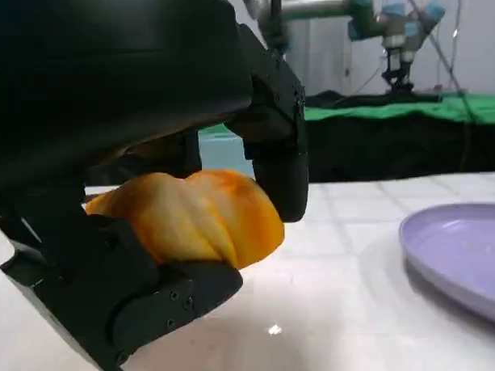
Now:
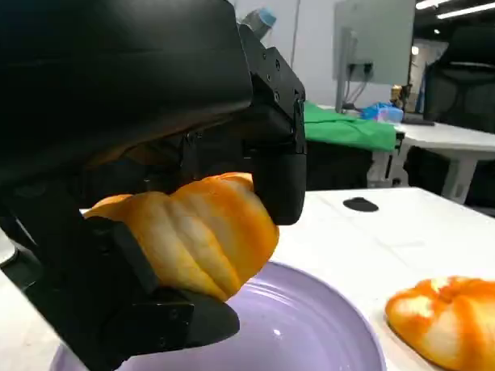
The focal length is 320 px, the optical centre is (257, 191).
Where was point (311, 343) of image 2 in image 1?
out of view
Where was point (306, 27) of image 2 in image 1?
[471, 17]
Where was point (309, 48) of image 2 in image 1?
[476, 39]
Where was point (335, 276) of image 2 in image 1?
out of view
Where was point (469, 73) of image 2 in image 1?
out of view
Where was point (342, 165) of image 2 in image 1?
out of view
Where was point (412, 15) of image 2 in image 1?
out of view
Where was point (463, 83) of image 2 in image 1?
out of view
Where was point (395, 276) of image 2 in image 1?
out of view
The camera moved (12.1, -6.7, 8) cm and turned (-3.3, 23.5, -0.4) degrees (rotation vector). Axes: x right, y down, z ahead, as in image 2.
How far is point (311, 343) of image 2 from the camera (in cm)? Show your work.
Match in image 1: out of view, so can't triangulate
Depth by eye ≈ 23.7 cm
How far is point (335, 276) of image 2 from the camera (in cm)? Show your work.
Match in image 1: out of view, so can't triangulate
Depth by eye ≈ 33.3 cm
